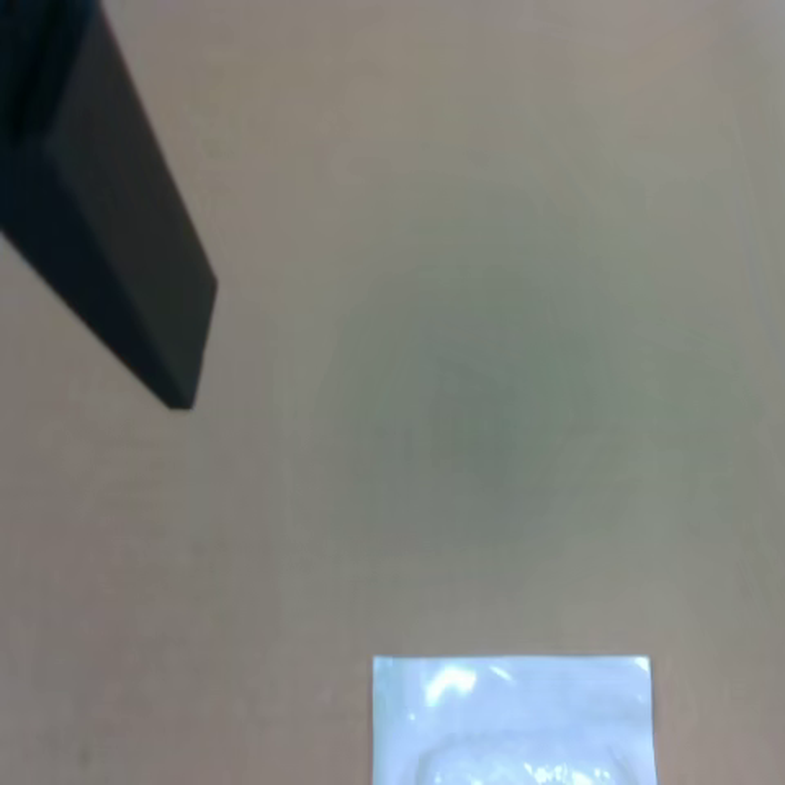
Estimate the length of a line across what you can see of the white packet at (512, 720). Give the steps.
Real size ~ 7.0 cm
Edges: (373, 720), (651, 720)
Size in the image = 651 - 373 = 278 px
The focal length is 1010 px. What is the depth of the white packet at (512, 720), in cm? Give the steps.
Distance from the camera = focal length * real size / size in the image = 1010 * 7.0 / 278 = 25.4 cm
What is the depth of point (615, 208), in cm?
34.2
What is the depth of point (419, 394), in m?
0.30
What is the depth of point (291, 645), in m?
0.26
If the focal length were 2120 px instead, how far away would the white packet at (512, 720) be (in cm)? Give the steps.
Distance from the camera = focal length * real size / size in the image = 2120 * 7.0 / 278 = 53.4 cm
